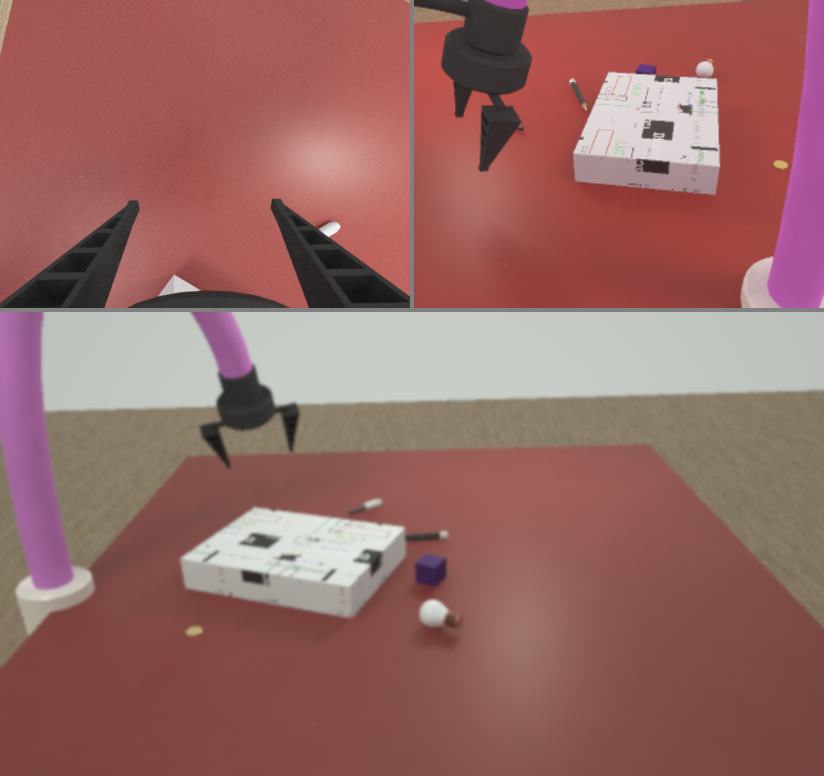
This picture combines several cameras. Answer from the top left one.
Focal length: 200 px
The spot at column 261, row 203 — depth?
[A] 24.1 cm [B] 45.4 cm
A
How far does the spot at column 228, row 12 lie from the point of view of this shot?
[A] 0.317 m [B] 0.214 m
B
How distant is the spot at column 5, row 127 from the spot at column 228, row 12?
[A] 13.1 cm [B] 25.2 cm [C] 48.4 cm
B
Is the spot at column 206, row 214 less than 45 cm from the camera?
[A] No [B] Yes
B
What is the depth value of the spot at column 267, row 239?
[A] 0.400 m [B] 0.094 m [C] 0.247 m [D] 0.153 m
C
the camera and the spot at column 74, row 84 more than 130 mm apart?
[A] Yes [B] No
A
